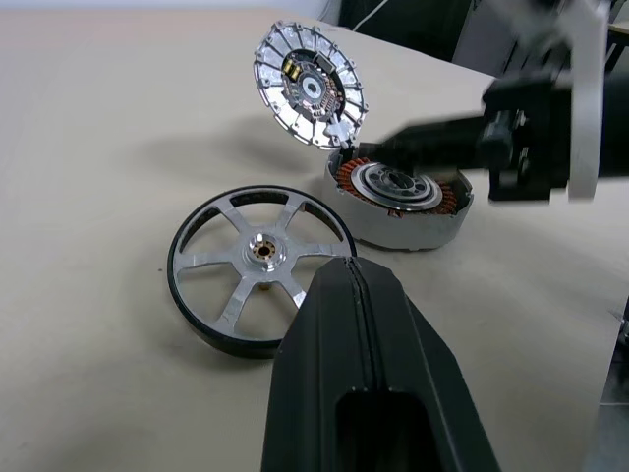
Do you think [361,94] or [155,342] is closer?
[155,342]

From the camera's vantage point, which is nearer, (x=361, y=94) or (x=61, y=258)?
(x=61, y=258)

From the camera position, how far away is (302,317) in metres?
0.073

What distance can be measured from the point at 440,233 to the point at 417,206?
22 mm

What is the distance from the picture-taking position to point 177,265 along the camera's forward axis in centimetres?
17.2

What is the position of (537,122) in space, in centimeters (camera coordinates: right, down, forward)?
(9.4, -5.1, 16.3)

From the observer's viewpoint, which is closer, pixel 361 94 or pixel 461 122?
pixel 461 122

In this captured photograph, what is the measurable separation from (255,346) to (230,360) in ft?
0.047

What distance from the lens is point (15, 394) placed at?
0.141 metres

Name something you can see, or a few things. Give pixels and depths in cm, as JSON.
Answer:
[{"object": "spoked rotor", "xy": [260, 266], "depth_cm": 17.5}, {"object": "motor housing", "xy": [401, 201], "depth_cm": 22.6}]

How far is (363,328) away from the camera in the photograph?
0.214 ft

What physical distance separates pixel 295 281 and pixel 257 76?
0.441 ft

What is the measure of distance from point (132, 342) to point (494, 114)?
7.32 inches

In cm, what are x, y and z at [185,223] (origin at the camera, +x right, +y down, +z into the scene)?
(-6.3, -0.8, 18.5)

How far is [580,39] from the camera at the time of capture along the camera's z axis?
14.7cm

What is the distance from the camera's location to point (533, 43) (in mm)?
162

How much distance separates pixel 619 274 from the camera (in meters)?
0.245

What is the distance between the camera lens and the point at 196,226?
189 mm
